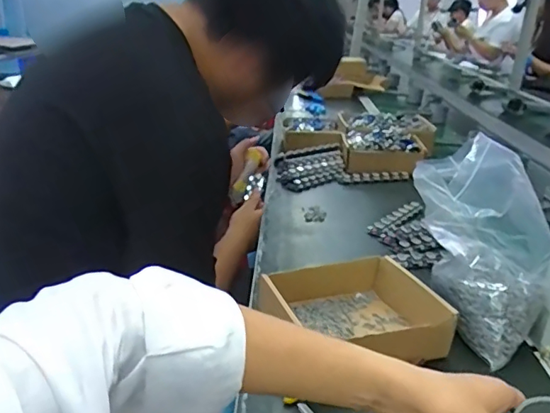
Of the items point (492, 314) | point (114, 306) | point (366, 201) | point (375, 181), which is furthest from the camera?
point (375, 181)

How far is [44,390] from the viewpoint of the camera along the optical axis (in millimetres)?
246

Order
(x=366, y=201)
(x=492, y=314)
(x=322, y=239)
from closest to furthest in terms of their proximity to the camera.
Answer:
(x=492, y=314), (x=322, y=239), (x=366, y=201)

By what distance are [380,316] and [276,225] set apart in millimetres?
300

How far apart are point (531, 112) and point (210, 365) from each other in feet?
6.724

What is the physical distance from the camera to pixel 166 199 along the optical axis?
3.329ft

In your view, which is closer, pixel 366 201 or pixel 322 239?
pixel 322 239

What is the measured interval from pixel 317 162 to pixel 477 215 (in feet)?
1.987

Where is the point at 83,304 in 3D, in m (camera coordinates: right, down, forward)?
(-0.123, 0.063, 0.323)

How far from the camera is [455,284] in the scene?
56.4 centimetres

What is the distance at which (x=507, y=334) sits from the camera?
54.0 centimetres

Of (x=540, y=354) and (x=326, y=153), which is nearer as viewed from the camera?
(x=540, y=354)

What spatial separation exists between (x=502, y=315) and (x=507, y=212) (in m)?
0.107

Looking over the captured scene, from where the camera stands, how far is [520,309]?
0.545 metres

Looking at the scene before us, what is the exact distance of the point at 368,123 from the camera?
1.295 meters

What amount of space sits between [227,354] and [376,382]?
105mm

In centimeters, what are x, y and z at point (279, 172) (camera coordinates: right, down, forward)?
(0.9, -7.3, 109.4)

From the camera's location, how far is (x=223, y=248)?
0.942 metres

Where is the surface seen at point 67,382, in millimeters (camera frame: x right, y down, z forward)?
(-112, 95, 271)

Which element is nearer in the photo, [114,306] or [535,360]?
[114,306]

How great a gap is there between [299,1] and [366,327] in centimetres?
50.0

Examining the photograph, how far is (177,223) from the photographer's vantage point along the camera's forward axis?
1.085 m

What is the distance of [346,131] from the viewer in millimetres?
1244
